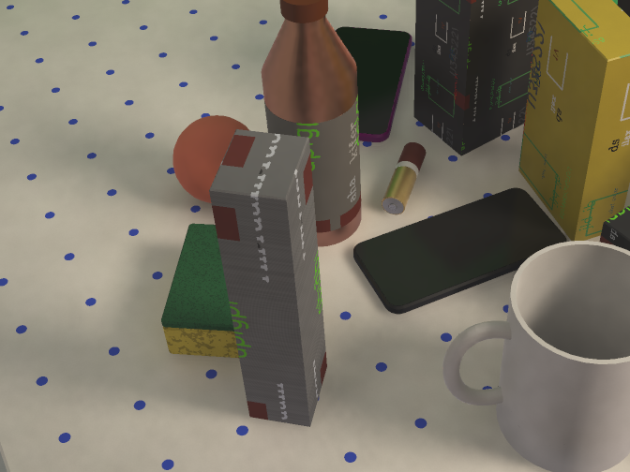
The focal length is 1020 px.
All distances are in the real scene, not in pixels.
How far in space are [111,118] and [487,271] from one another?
355 millimetres

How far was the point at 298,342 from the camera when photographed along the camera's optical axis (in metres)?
0.579

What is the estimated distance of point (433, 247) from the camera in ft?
2.400

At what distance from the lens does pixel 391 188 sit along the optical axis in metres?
0.763

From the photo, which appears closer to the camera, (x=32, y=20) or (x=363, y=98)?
(x=363, y=98)

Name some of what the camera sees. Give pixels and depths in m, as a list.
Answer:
- box (585, 110): 0.663 m
- battery (403, 178): 0.769 m
- phone (455, 249): 0.729 m

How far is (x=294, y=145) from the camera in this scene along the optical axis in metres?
0.525

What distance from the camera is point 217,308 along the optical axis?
2.189 ft

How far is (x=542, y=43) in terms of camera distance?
2.280 ft

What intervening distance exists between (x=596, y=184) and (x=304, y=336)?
24.9 centimetres

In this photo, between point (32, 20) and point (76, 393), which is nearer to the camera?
point (76, 393)

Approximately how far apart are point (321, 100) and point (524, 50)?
0.205 meters

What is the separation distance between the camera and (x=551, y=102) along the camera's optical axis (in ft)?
2.318

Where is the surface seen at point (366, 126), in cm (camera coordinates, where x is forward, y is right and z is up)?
(82.9, 4.2, 8.9)

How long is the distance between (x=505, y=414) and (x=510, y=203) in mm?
198

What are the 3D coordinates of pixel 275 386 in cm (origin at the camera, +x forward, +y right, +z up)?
(61.7, -2.4, -9.1)

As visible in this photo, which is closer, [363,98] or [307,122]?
[307,122]

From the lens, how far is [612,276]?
0.598 meters
